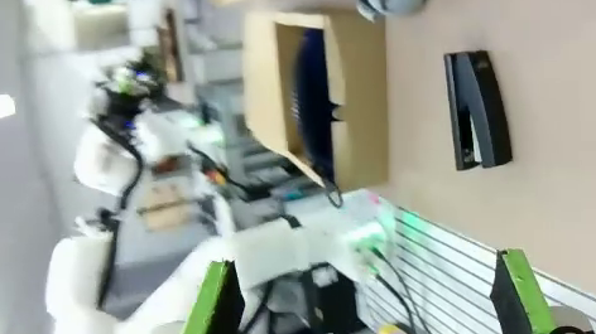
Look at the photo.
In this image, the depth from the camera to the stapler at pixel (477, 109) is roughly 42.1 cm.
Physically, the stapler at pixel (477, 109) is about 11.4 cm in length.
